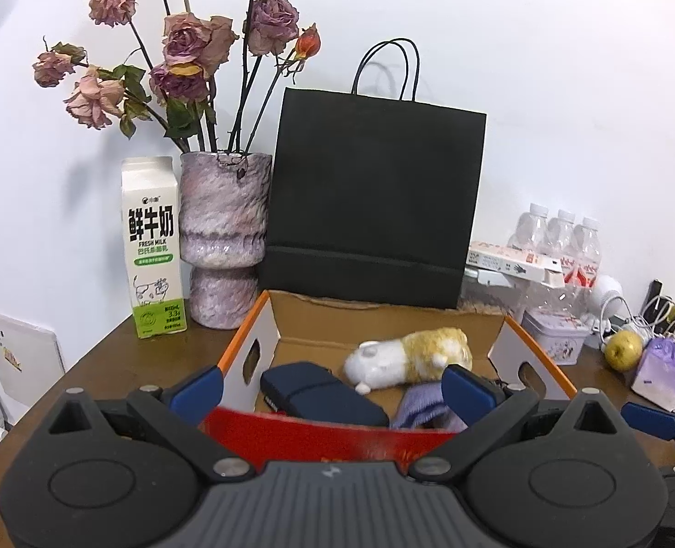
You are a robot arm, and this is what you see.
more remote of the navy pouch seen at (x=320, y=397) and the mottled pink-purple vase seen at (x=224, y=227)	The mottled pink-purple vase.
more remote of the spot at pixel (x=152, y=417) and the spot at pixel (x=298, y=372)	The spot at pixel (x=298, y=372).
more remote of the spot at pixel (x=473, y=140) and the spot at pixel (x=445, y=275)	The spot at pixel (x=445, y=275).
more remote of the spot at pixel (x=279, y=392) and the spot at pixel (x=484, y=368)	The spot at pixel (x=484, y=368).
